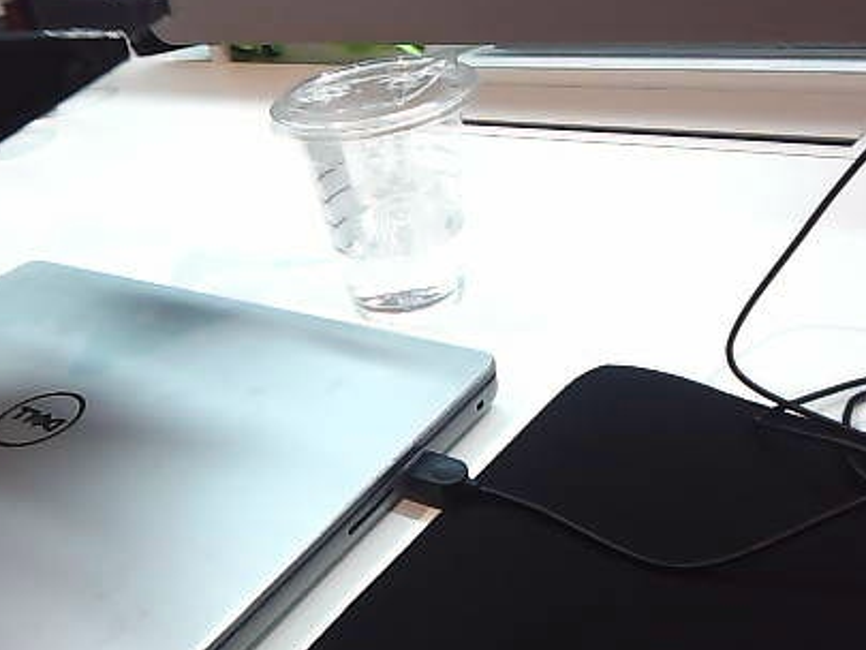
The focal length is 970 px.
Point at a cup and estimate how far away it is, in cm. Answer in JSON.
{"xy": [379, 125], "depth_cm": 41.0}
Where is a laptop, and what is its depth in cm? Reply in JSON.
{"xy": [56, 499], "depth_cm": 35.9}
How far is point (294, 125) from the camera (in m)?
0.424
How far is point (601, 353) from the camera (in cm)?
41.8
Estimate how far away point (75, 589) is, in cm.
31.4
